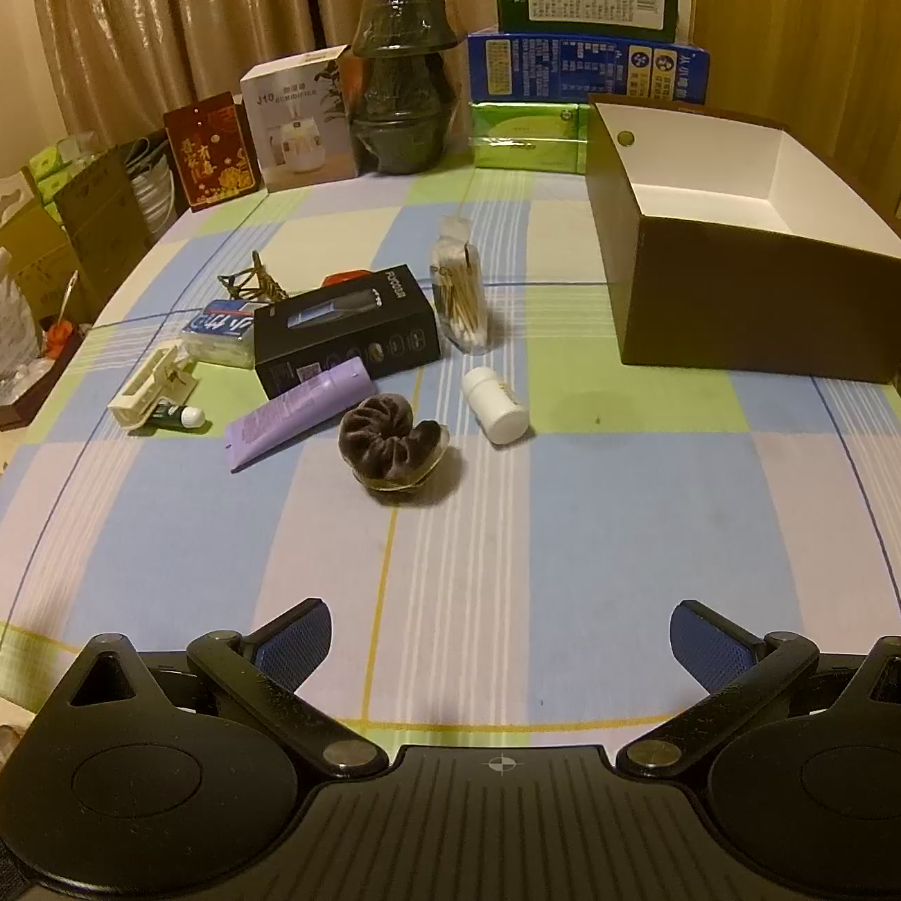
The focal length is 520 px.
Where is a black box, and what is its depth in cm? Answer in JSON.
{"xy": [377, 317], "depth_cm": 33.4}
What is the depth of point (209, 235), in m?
0.54
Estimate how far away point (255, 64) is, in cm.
109.8
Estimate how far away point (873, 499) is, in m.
0.28
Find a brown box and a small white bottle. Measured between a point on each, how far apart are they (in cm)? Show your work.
Brown box: pixel (743, 254), depth ≈ 27.3 cm
Small white bottle: pixel (504, 421), depth ≈ 30.2 cm
Difference across the image ≈ 18.1 cm
Depth difference = 30.2 - 27.3 = 2.9 cm
Total distance = √(difference across the image² + depth difference²) = √(18.1² + 2.9²) = 18.3 cm
